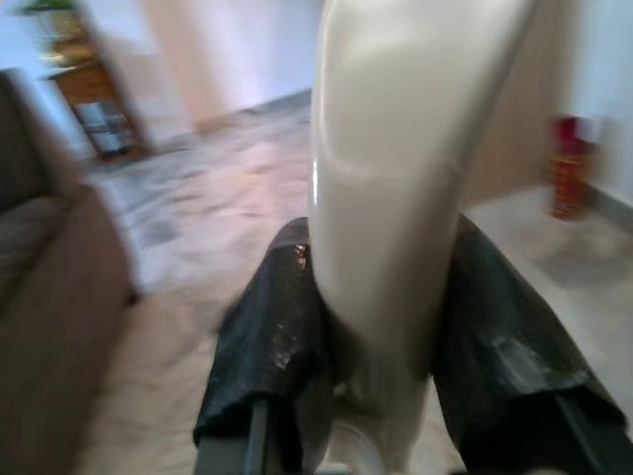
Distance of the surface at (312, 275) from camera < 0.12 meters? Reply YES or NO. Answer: YES
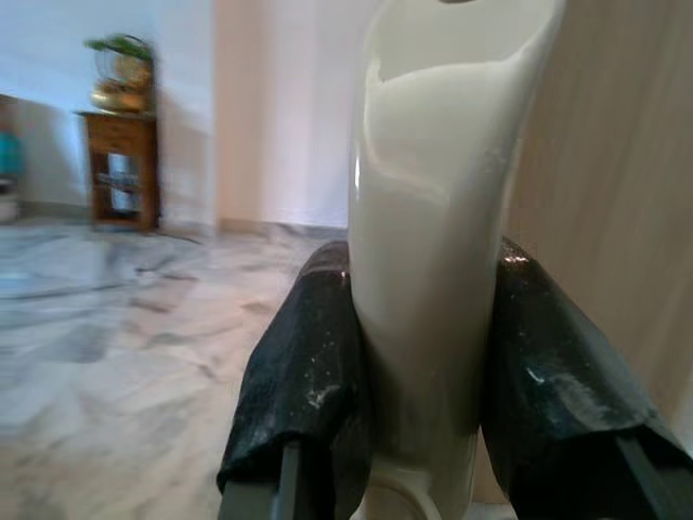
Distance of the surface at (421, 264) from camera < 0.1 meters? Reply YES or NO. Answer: YES
